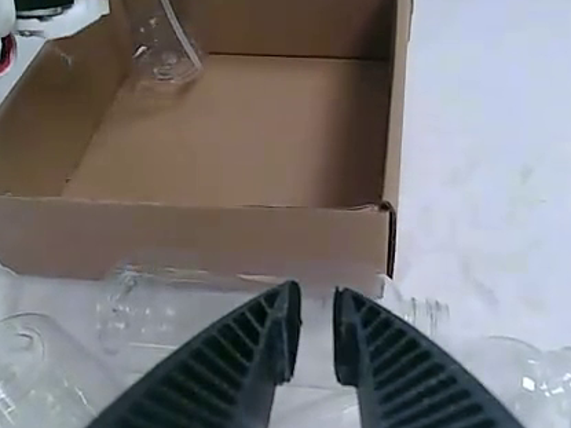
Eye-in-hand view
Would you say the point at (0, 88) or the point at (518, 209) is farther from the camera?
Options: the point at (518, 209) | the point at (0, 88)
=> the point at (0, 88)
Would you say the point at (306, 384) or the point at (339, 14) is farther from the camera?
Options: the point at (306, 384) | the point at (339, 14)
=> the point at (339, 14)
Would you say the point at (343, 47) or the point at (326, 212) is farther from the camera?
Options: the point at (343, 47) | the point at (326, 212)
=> the point at (343, 47)
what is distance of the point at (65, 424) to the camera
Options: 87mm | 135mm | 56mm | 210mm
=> 210mm
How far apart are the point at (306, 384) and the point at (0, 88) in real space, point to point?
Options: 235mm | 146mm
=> 235mm
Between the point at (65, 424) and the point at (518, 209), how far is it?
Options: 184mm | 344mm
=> 184mm
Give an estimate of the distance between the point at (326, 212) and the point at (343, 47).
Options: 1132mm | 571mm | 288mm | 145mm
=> 145mm
